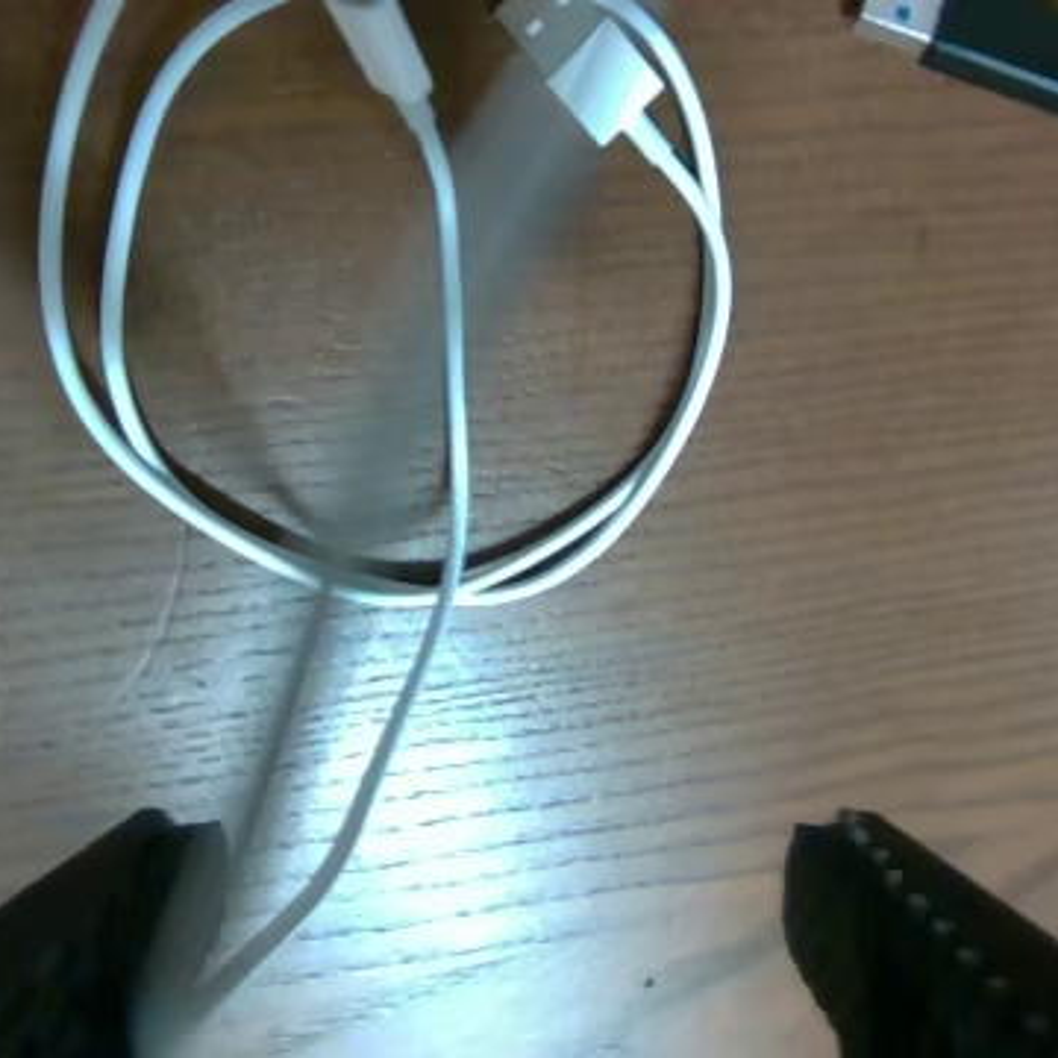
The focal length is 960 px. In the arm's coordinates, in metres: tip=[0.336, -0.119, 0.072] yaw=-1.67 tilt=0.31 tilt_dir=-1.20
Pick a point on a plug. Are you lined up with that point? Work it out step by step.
Plug: pixel (603, 77)
Going straight down, the gripper lands at: (378, 578)
Gap right in the image ≈ 0.036 m
Gap up in the image ≈ 0.082 m
Image right, in the arm's axes = (cos(yaw), sin(yaw)) = (cos(-1.67), sin(-1.67)) = (-0.099, -0.995)
Image up, in the arm's axes = (-sin(yaw), cos(yaw)) = (0.995, -0.099)
Move = gap right × image right + gap up × image up = 0.036 × (-0.099, -0.995) + 0.082 × (0.995, -0.099) = (0.078, -0.044) m
New position = tip + move = (0.336, -0.119) + (0.078, -0.044) = (0.414, -0.163) m
Length of the move = √(0.078² + (-0.044)²) = 0.090 m
Lined up (within 0.02 m)? 0.090 ≥ 0.02, so no
